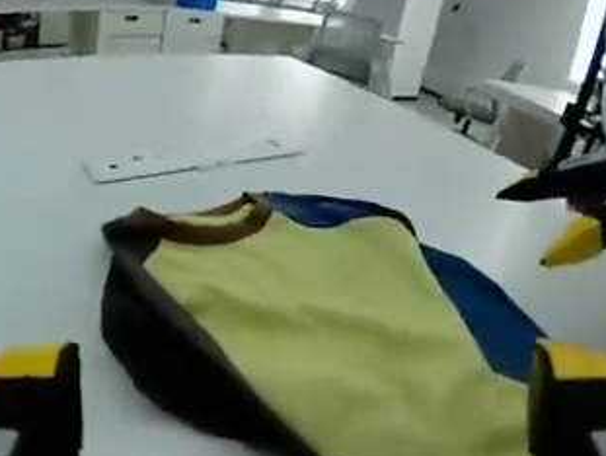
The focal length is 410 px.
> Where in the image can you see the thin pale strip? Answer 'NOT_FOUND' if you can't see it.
[193, 162]
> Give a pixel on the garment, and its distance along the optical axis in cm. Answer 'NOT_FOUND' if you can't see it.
[336, 334], 29.0 centimeters
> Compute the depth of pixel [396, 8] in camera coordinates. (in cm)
378.2
